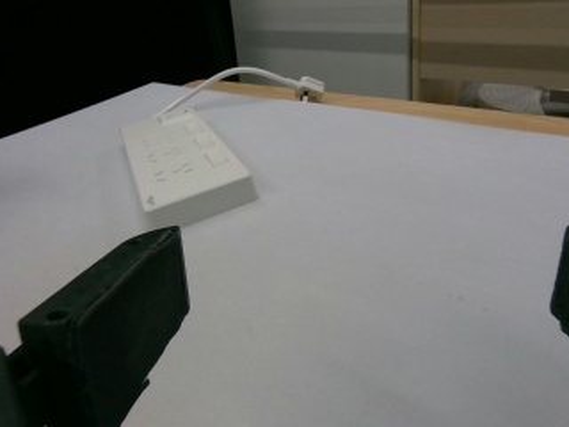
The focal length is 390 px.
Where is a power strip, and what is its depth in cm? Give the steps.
Position in the image: (194, 180)
Opposite edges: (136, 181), (231, 151)
Size in pixels = √((231 - 136)² + (181 - 151)²) = 100 px
Real size ≈ 8.3 cm
Depth = focal length · real size / size in pixels = 390 · 8.3 / 100 = 32.4 cm
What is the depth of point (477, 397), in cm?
17.0
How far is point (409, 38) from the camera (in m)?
1.43
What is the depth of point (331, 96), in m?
0.58
